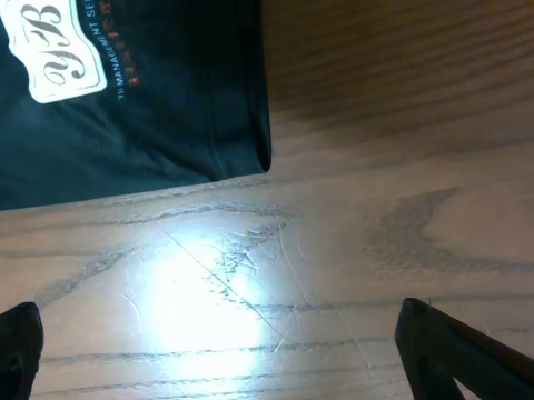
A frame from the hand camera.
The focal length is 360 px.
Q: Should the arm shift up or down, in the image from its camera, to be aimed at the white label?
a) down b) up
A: b
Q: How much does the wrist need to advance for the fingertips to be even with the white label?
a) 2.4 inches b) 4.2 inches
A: b
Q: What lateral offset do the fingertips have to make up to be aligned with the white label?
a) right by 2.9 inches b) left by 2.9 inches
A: b
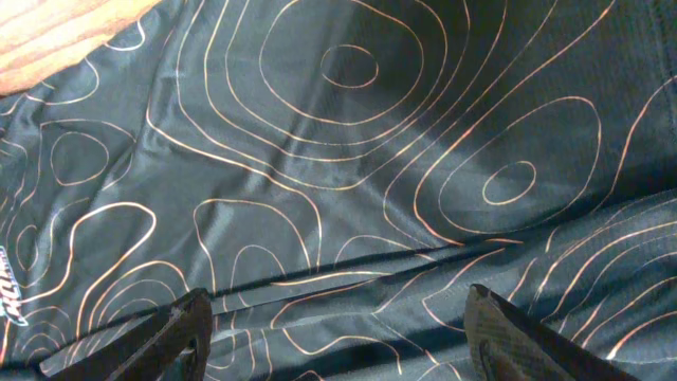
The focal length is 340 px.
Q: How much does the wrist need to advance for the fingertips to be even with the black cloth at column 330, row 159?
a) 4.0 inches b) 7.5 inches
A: a
